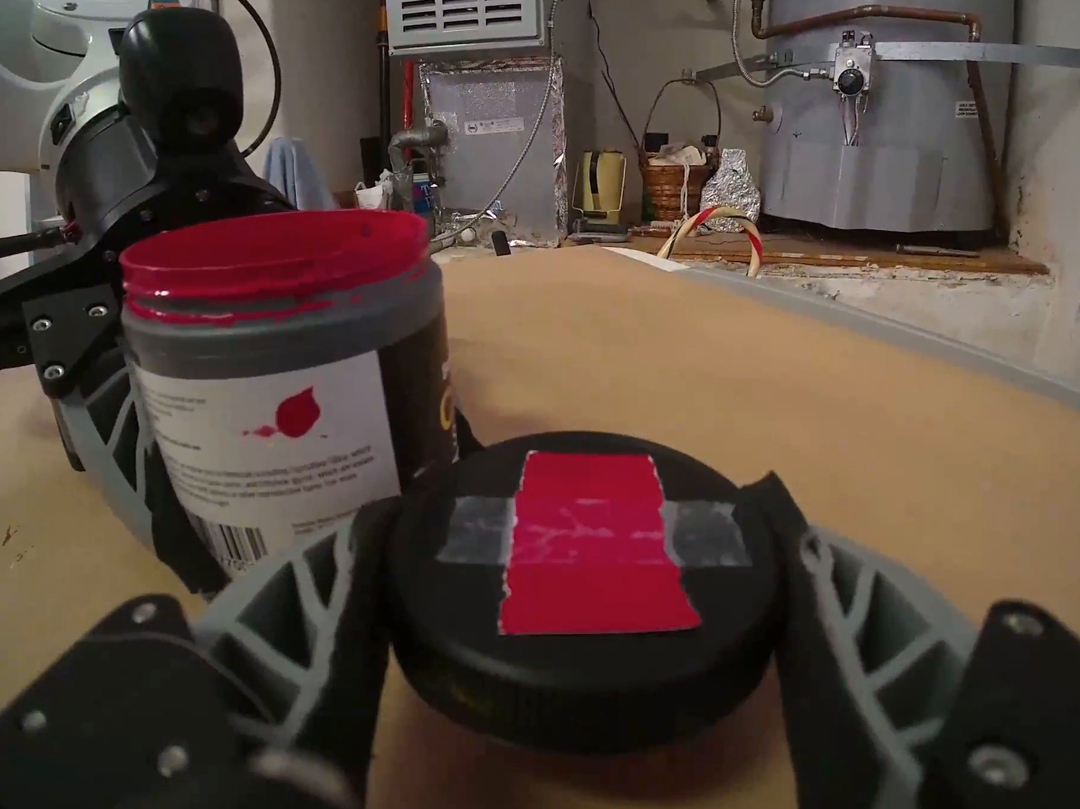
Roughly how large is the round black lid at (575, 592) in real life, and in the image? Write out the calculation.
Physical size ≈ 6.0 cm
Edges: (389, 592), (783, 592)
Apparent size = 783 - 389 = 394 px
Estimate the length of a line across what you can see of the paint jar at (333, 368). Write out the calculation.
Physical size ≈ 6.2 cm
Edges: (145, 418), (446, 339)
Apparent size = sqrt((446 - 145)^2 + (418 - 339)^2) = 311 px
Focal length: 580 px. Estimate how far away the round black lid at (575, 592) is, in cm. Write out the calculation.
Depth = focal length * physical size / apparent size = 580 * 6.0 / 394 = 8.8 cm
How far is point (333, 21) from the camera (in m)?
1.443
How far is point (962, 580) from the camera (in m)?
0.130
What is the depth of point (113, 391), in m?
0.138
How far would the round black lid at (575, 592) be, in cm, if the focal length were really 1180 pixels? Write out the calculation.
Depth = focal length * physical size / apparent size = 1180 * 6.0 / 394 = 18.0 cm
